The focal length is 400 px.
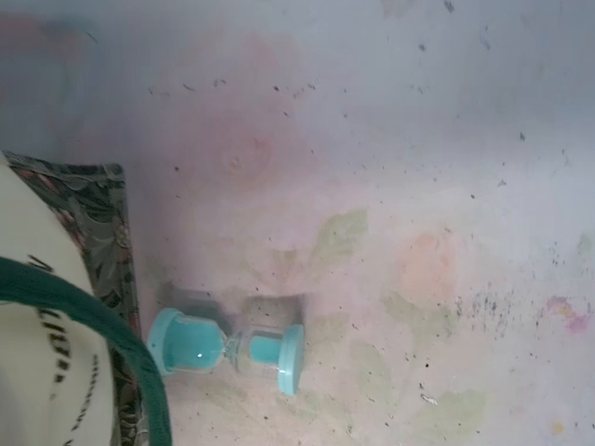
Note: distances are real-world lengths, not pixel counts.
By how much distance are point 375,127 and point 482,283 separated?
13.0 cm

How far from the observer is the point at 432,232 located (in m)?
0.286

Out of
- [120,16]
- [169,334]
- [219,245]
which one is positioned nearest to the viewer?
[169,334]

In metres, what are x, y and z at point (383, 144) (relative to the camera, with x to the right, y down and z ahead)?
(0.063, -0.053, 0.300)

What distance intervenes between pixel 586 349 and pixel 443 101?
0.612 ft

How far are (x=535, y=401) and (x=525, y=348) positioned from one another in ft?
0.109

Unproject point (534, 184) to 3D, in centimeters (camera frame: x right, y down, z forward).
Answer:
(16.5, -2.4, 28.1)

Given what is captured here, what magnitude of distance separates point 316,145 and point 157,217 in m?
0.137

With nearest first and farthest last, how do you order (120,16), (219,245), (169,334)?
(169,334) → (219,245) → (120,16)

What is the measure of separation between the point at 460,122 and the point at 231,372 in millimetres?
240

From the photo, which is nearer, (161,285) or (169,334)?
(169,334)

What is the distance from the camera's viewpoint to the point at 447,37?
30.4cm

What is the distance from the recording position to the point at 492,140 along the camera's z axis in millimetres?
289

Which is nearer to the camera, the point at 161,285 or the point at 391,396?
the point at 391,396

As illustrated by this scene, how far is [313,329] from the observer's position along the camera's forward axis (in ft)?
0.941

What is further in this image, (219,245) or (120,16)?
(120,16)

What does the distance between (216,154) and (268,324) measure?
0.428 feet

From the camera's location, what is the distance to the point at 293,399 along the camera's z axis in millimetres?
282

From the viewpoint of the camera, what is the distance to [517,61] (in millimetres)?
295

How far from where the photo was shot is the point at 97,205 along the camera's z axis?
0.292m

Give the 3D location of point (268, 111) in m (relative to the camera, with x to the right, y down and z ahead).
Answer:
(-0.023, -0.079, 0.316)

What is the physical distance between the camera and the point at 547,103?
11.32 inches

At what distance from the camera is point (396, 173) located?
29.5cm
